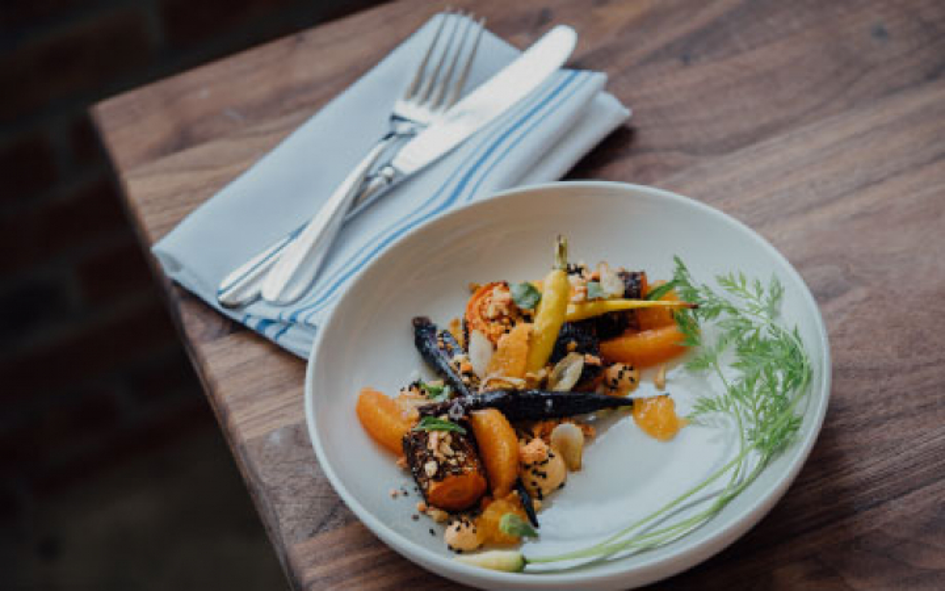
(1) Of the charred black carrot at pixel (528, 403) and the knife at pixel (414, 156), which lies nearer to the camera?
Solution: charred black carrot
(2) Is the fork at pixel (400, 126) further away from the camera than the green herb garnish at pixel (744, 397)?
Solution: yes
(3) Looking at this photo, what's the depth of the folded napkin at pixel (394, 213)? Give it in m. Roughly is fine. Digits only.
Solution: 0.78
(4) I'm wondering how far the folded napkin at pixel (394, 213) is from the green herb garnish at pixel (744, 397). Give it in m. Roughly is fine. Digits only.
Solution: 0.21
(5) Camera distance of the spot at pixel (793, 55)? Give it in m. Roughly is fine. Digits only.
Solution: 0.83
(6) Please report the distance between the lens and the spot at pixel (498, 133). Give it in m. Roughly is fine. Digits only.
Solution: 0.79
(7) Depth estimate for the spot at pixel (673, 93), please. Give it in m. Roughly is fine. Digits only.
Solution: 0.82
